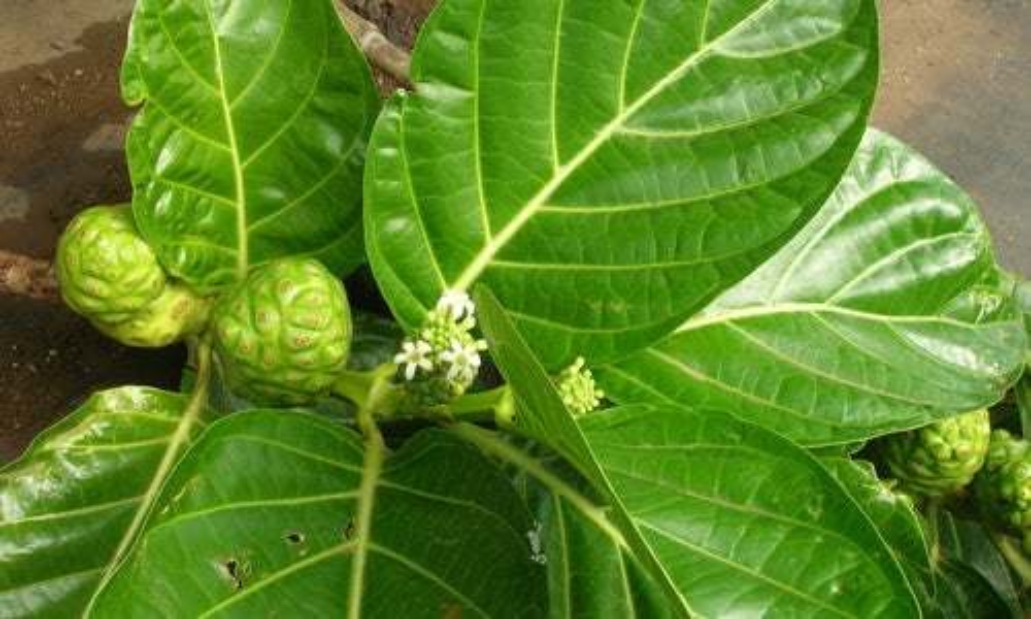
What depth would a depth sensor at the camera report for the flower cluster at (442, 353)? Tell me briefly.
That's 18.4 inches.
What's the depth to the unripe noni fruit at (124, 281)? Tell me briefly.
Approximately 19.2 inches.
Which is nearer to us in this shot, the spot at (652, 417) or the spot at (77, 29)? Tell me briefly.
The spot at (652, 417), I think.
